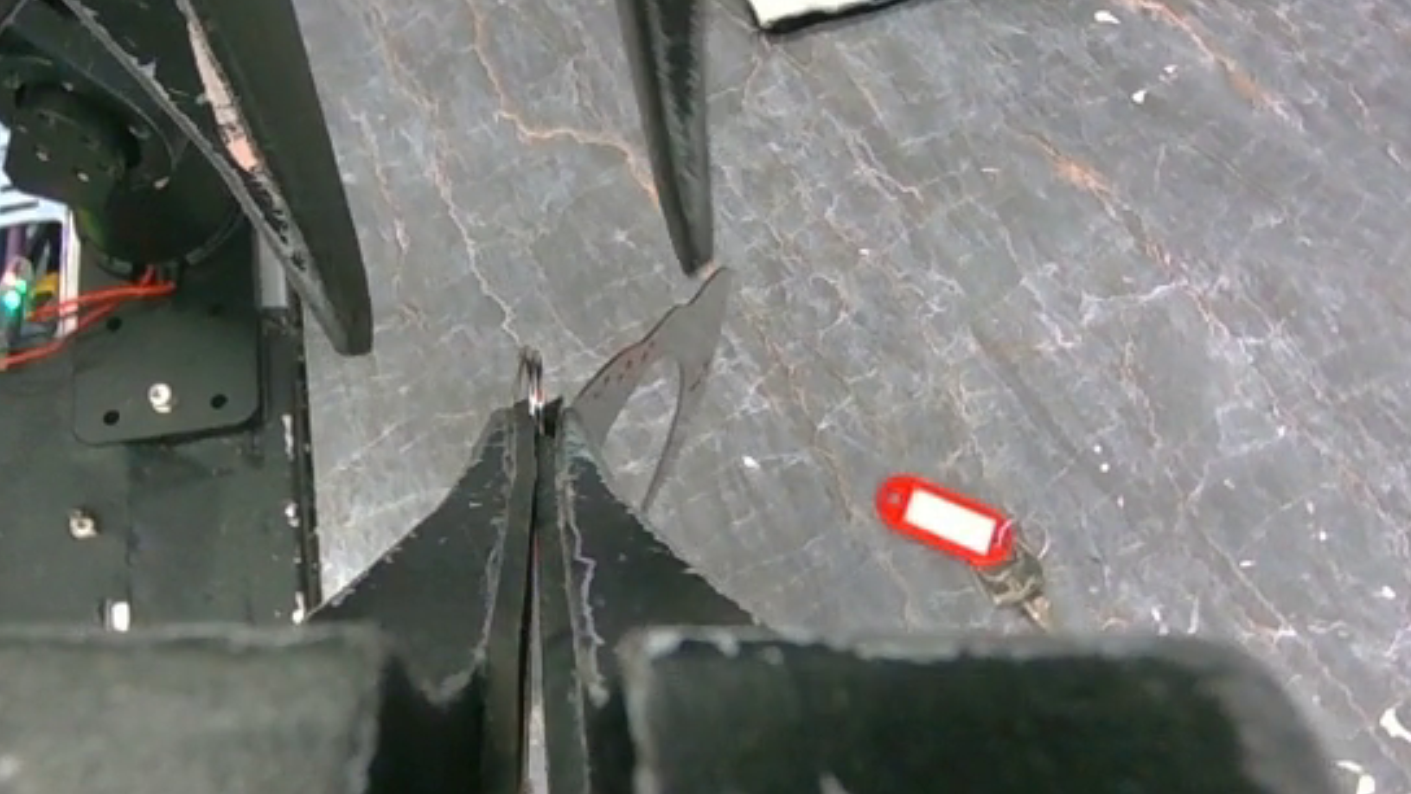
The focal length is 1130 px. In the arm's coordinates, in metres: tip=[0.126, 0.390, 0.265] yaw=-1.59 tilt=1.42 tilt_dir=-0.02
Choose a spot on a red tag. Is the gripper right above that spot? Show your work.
Red tag: pixel (932, 515)
Where the gripper would land: (537, 747)
Offset right in the image ≈ 0.141 m
Offset up in the image ≈ 0.079 m
Image right, in the arm's axes = (cos(yaw), sin(yaw)) = (cos(-1.59), sin(-1.59)) = (-0.019, -1.000)
Image up, in the arm's axes = (-sin(yaw), cos(yaw)) = (1.000, -0.019)
Move = offset right · image right + offset up · image up = 0.141 · (-0.019, -1.000) + 0.079 · (1.000, -0.019) = (0.076, -0.143) m
New position = tip + move = (0.126, 0.390) + (0.076, -0.143) = (0.202, 0.247) m
Distance to move = √(0.076² + (-0.143)²) = 0.162 m
Lined up (within 0.02 m)? 0.162 ≥ 0.02, so no
